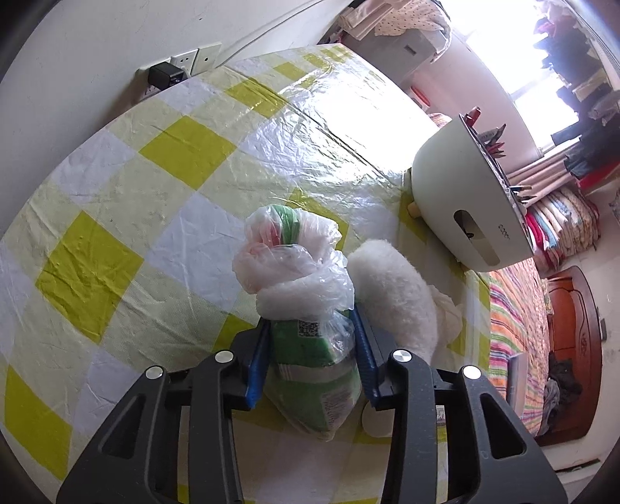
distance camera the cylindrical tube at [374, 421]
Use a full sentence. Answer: Judging by eye, the cylindrical tube at [374, 421] is 5.1 in from the camera.
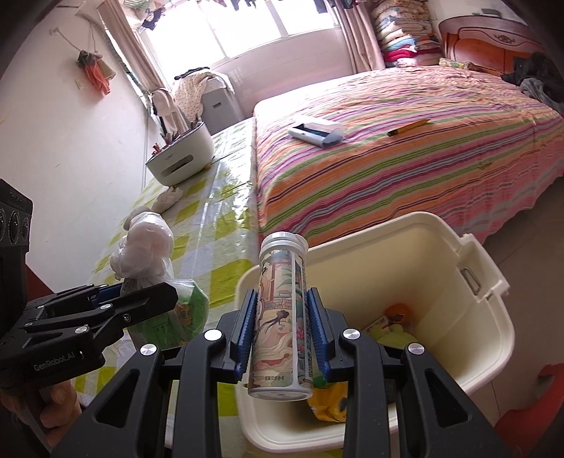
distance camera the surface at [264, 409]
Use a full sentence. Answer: Judging by eye, the surface at [264, 409] is 5.3 in from the camera.
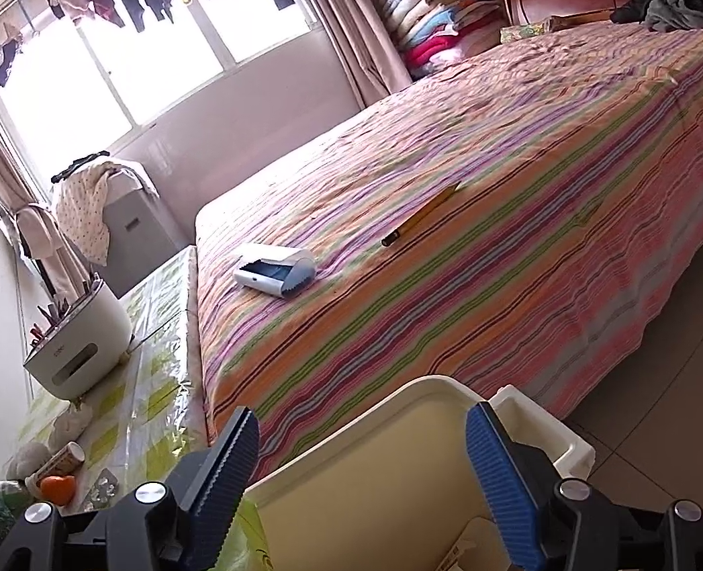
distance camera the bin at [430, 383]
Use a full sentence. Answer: Judging by eye, the bin at [430, 383] is 9.7 in from the camera.
